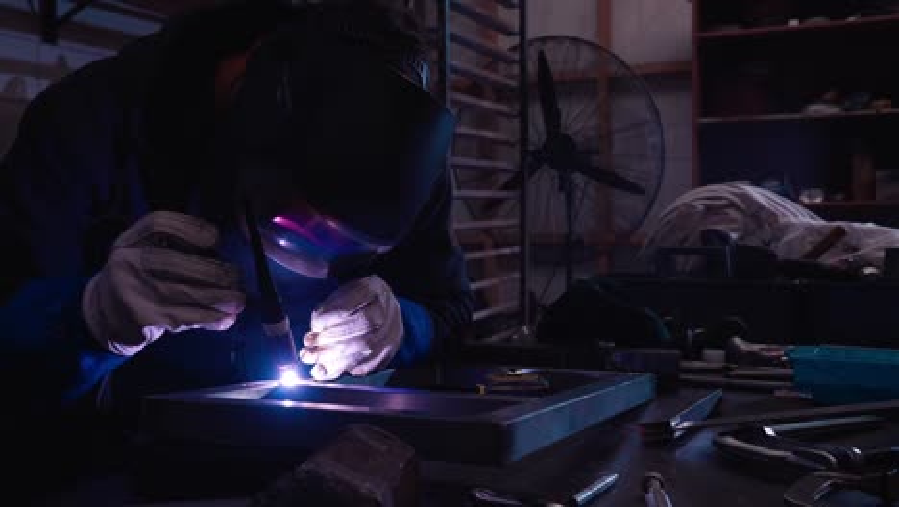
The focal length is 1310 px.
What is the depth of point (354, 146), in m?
1.078
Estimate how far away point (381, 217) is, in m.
1.104
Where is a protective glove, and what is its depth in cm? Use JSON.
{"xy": [162, 285], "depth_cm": 121.9}
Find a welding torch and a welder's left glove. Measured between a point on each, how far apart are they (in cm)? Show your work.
Welding torch: pixel (271, 308), depth ≈ 115.0 cm
Welder's left glove: pixel (354, 331), depth ≈ 140.4 cm
Offset in the image plane ≈ 6.5 cm
Depth offset = 140.4 - 115.0 = 25.4 cm
Straight-line distance = √(offset in the image plane² + depth offset²) = √(6.5² + 25.4²) = 26.2 cm
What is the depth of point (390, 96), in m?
1.076
